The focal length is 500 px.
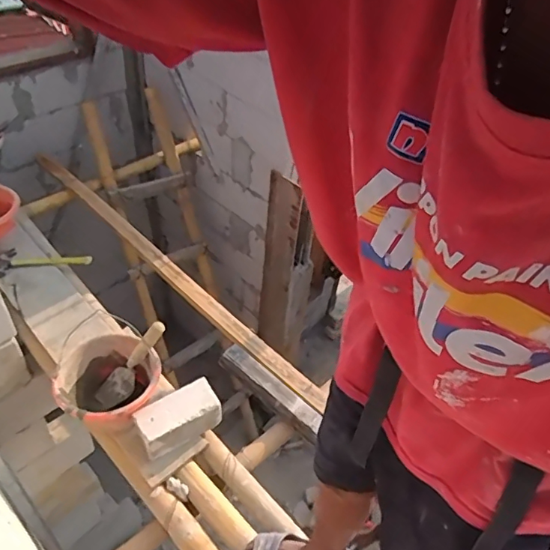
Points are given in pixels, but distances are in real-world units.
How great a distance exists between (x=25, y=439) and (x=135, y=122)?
4.551ft

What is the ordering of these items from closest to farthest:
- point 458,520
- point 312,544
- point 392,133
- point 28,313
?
point 392,133, point 458,520, point 312,544, point 28,313

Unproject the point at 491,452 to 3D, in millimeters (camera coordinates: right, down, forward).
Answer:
(193, 159, 449)

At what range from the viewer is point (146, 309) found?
225.0 cm

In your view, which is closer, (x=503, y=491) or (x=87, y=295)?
(x=503, y=491)

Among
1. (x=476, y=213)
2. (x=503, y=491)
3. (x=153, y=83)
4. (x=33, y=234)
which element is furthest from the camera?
(x=153, y=83)

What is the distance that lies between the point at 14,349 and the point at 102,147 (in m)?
0.886

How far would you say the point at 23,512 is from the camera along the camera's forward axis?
3.810 feet

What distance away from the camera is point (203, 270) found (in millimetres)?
2273

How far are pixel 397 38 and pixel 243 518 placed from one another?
3.924 feet

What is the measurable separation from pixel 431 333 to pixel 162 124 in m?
2.074

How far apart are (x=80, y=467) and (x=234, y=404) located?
0.901 meters

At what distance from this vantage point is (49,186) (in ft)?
7.187

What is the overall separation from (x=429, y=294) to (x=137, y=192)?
194.3cm

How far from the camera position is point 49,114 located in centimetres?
201.9

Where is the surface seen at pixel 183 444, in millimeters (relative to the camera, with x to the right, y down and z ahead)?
(-224, 415, 1228)

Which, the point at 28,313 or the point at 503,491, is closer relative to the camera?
the point at 503,491

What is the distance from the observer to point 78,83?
2.003m

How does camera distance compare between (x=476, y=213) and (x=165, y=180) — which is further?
(x=165, y=180)

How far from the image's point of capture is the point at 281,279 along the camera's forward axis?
2.238 m

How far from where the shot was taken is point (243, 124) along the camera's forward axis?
6.254 ft

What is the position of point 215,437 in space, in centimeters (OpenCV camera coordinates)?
(-14.9, 40.5, 125.2)

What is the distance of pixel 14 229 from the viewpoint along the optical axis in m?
1.722
